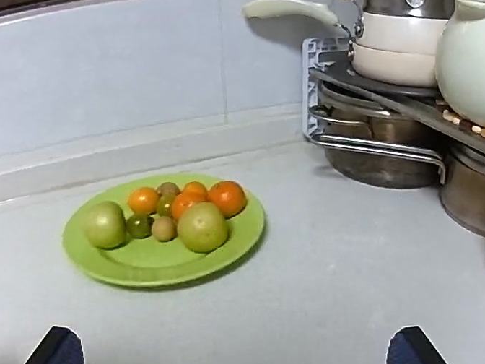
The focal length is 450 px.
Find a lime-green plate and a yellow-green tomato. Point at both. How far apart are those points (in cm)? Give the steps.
Lime-green plate: pixel (142, 264), depth ≈ 43.8 cm
Yellow-green tomato: pixel (202, 228), depth ≈ 43.1 cm
Difference in the image plane ≈ 7.2 cm
Depth difference = 43.8 − 43.1 = 0.7 cm
Distance = √(difference in the image plane² + depth difference²) = √(7.2² + 0.7²) = 7.2 cm
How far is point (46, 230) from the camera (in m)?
0.514
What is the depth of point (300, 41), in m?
0.656
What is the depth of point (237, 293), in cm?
40.2
